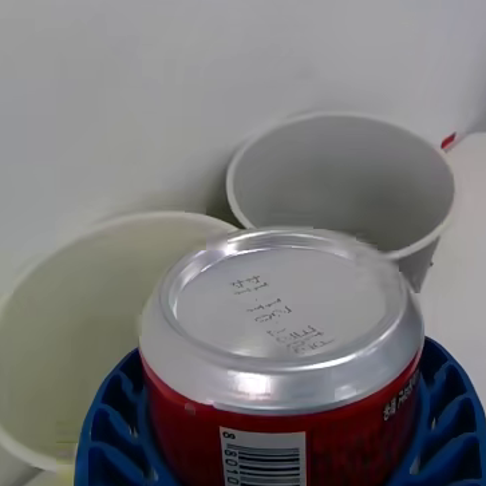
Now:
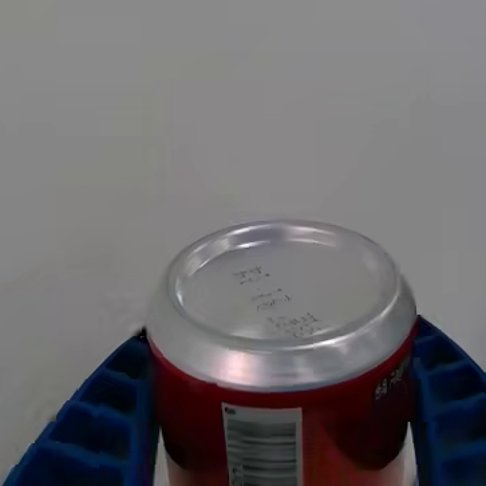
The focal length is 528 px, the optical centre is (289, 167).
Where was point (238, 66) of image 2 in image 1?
out of view
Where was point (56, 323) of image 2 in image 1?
[252, 8]
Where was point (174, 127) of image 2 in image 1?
out of view
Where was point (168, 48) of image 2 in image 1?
out of view
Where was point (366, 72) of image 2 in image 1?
out of view
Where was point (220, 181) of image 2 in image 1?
out of view
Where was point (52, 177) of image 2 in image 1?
out of view
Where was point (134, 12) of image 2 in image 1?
out of view
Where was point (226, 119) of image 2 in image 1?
out of view
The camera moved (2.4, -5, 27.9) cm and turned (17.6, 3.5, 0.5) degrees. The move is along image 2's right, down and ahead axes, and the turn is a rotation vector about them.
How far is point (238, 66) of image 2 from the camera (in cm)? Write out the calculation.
In image 1: out of view, so can't triangulate
Depth by eye ≈ 22.4 cm
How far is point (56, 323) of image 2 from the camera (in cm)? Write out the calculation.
In image 1: (252, 8)
Lens distortion: small
Corrected for the turn = (252, 8) rotated by (-17.6, -3.5, -0.5) degrees = (221, 175)
Shift in x = 221 − 56 = 165 px
Pixels from centre = 221 − 289 = -68 px
Depth = (focal length × move right − pixels from centre × move ahead) ÷ shift = (528 × 2.4 − (-68) × 27.9) ÷ 165 = (1267.2 − (-1897.2)) ÷ 165 = 3164.4 ÷ 165 = 19.2 cm
